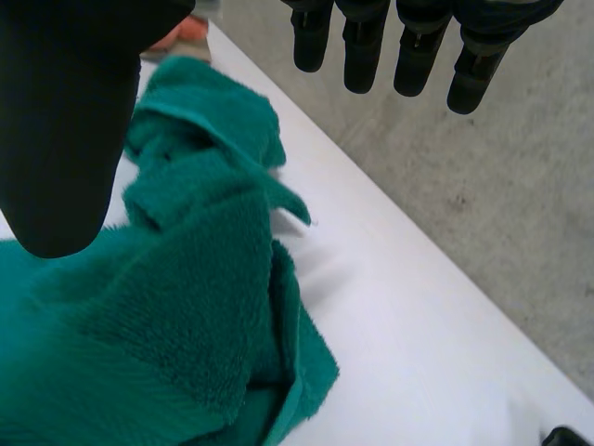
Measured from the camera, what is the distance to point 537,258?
0.516 m

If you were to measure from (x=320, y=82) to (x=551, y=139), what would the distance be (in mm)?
366

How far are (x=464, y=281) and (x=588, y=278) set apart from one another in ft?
0.504

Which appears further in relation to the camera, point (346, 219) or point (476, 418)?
point (346, 219)

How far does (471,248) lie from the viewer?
56.2cm

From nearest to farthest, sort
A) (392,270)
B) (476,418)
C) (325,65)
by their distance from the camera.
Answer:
(476,418) → (392,270) → (325,65)

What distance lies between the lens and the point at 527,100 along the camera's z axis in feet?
1.606

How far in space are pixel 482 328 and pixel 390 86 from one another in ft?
1.256

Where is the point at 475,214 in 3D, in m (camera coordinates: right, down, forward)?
(0.275, -0.009, 0.550)

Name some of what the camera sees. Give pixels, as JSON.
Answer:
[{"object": "green towel", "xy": [187, 308]}]

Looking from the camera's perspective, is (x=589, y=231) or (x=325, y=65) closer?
(x=589, y=231)

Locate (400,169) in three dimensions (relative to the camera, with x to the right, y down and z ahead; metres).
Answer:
(0.175, -0.083, 0.600)

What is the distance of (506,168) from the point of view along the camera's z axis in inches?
20.37

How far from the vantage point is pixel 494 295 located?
55.5cm

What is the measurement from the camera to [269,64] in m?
0.697

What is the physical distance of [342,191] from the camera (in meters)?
0.518

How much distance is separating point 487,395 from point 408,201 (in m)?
0.315

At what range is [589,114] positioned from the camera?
17.99 inches
